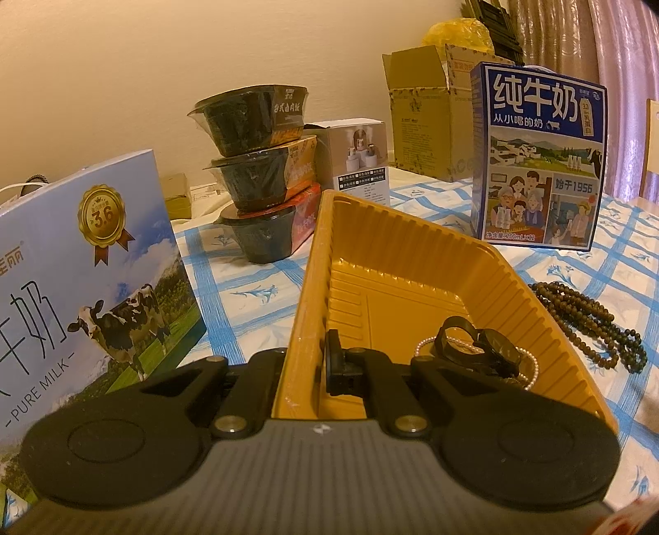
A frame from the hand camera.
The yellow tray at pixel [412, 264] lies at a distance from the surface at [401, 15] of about 133.4cm.
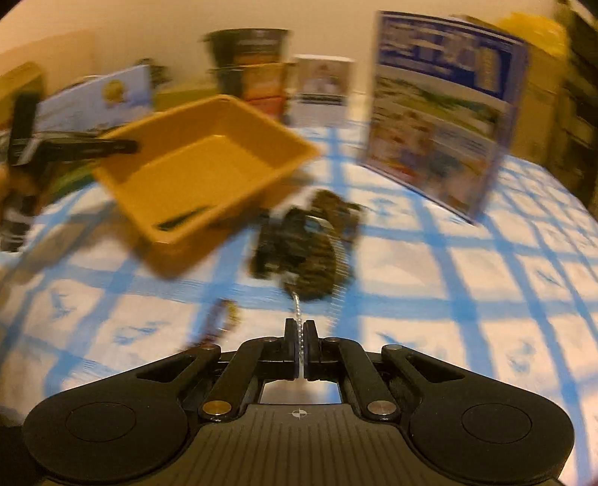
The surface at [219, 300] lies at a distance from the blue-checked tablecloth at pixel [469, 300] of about 23.6cm.
